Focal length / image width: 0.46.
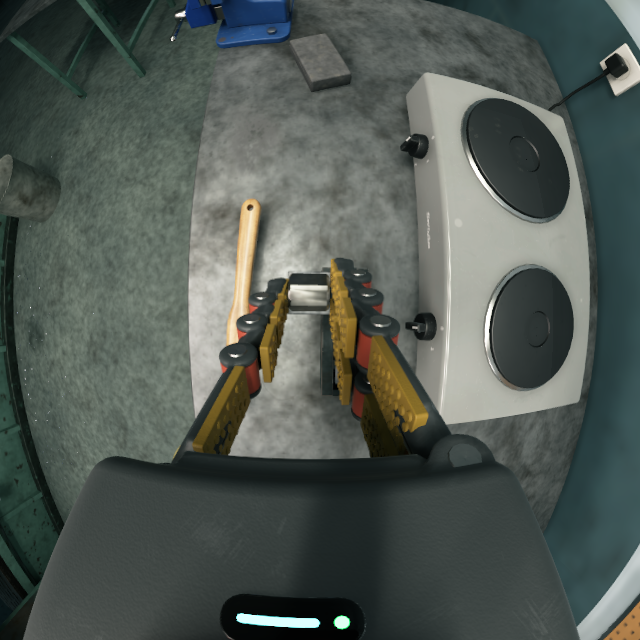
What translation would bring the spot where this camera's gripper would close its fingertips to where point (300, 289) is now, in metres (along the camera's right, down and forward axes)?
(-0.005, -0.009, 0.002)

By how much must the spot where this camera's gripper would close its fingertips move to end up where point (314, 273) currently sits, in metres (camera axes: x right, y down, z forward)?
(0.003, -0.020, 0.010)

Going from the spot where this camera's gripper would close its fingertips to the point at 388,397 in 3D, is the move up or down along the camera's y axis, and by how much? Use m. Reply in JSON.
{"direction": "down", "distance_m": 0.031}

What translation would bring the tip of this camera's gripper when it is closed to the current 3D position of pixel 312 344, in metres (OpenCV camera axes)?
(-0.004, 0.040, 0.209)

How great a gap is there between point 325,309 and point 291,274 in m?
0.03

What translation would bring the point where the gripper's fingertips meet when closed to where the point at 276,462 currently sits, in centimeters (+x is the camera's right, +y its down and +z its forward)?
(-0.3, 3.7, -11.4)

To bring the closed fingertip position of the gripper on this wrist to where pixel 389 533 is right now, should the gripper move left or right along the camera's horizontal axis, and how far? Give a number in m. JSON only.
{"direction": "right", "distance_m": 0.017}

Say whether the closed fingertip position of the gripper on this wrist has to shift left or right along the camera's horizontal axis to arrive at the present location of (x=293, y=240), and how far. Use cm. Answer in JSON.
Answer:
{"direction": "left", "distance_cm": 2.8}

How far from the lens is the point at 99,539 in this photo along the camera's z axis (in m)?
0.03

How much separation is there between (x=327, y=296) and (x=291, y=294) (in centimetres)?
2.1

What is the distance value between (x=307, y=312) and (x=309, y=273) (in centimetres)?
2.7

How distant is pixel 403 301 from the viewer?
0.38 meters

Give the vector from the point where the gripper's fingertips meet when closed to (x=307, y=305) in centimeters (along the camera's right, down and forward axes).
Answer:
(-0.1, 0.0, 0.4)

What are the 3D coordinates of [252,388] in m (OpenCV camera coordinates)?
(-0.026, 0.027, 0.111)

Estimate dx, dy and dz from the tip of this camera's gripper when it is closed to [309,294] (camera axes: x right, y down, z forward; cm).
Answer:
(0.0, -0.6, 0.3)

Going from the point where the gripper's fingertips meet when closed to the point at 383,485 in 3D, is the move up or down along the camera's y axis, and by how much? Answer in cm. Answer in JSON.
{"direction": "down", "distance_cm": 3.7}

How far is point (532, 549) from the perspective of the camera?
0.095ft

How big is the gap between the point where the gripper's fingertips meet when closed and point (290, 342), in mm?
214

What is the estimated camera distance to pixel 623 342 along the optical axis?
319 millimetres

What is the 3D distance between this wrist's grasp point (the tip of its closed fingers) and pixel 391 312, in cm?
23.0
